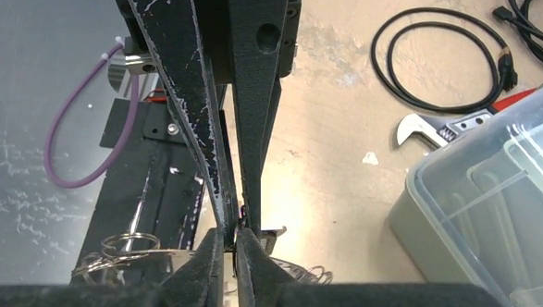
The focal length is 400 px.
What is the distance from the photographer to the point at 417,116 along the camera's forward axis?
0.480 m

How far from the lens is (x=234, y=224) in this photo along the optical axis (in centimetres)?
15.3

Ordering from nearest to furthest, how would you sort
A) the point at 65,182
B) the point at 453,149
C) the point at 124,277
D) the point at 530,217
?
1. the point at 530,217
2. the point at 453,149
3. the point at 124,277
4. the point at 65,182

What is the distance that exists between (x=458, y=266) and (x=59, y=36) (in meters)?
0.528

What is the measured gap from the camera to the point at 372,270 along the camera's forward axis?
41.7cm

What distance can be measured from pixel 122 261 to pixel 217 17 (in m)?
0.334

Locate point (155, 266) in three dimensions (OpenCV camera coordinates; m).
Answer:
(-0.118, 0.115, 0.400)

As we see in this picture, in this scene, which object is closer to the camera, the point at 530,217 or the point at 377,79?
the point at 530,217

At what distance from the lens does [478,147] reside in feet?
0.902

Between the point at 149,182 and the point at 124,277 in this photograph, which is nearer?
the point at 124,277

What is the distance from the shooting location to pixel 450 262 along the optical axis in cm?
33.7

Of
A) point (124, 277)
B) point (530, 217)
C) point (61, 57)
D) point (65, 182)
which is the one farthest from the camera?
point (61, 57)

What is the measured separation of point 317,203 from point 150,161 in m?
0.193

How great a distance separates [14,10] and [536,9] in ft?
2.378

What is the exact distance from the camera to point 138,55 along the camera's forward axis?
18.1cm

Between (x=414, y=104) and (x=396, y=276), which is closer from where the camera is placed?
(x=396, y=276)

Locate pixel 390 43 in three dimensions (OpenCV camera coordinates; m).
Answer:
(0.155, -0.144, 0.541)

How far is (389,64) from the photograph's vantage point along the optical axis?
0.527 metres

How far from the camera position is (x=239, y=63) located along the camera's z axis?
132mm

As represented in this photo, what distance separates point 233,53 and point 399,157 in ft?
1.245

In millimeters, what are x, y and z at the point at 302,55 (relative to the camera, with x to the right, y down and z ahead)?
(40, -127, 528)

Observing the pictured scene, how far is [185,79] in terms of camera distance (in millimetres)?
131

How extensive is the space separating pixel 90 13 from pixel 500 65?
21.47 inches
